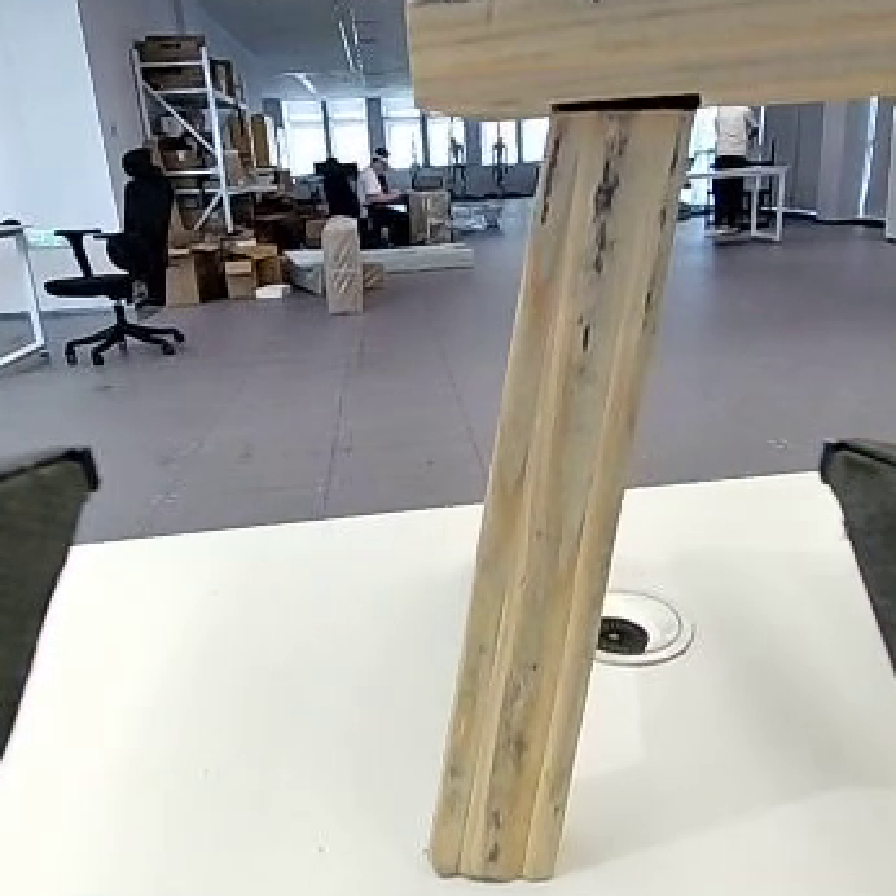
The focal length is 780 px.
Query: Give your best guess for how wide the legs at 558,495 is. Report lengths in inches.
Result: 1.4 in, roughly.
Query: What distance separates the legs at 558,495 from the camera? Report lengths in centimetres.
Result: Depth: 20.6 cm.
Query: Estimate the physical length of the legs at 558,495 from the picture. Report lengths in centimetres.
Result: Maybe 21.1 cm.
